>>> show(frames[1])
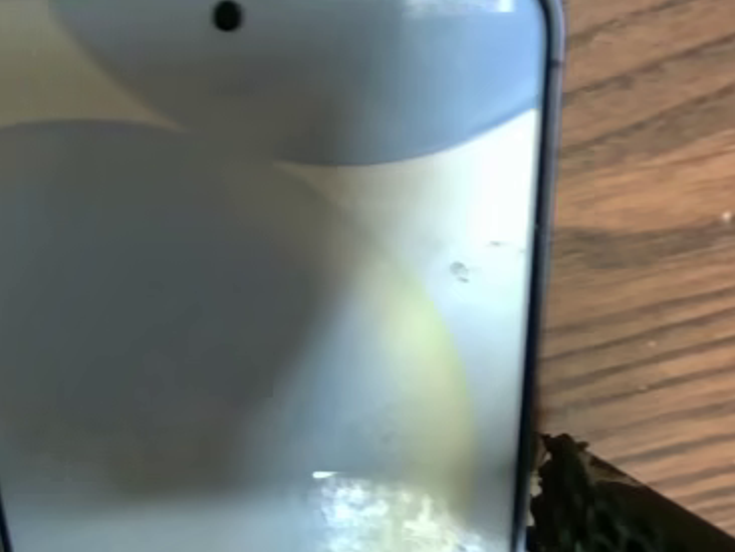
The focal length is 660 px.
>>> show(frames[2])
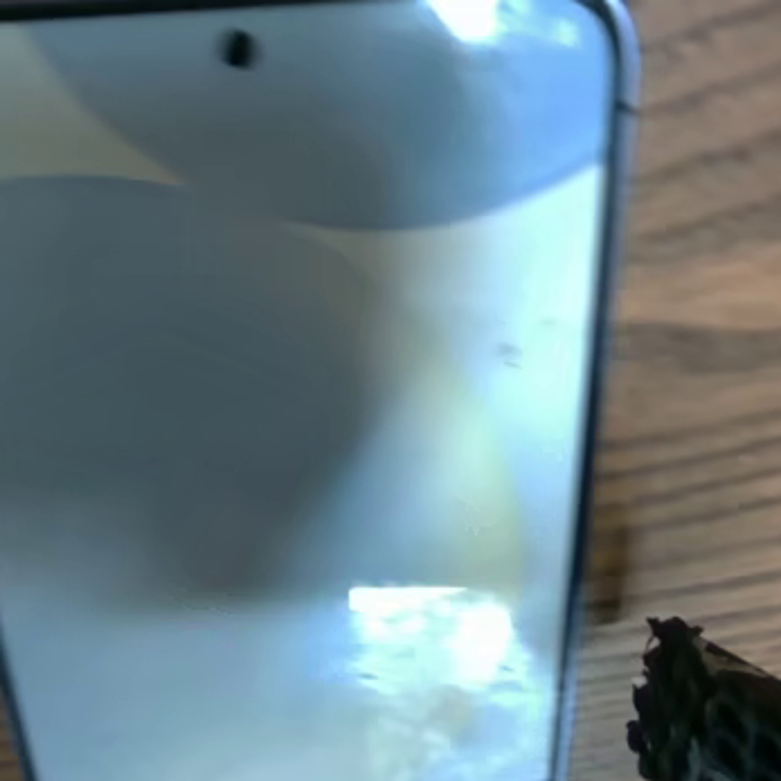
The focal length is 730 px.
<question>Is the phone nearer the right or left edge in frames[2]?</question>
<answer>Left</answer>
